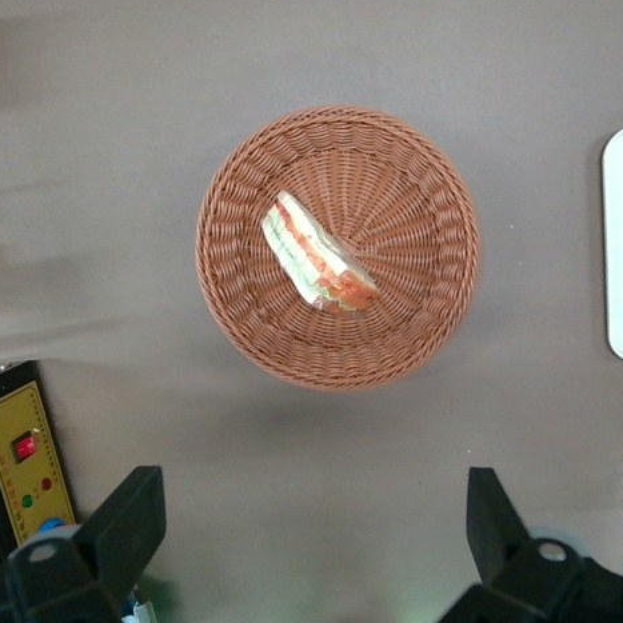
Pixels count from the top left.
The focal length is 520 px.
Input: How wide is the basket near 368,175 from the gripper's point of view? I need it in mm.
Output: 290mm.
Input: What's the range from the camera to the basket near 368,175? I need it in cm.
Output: 56.0cm.
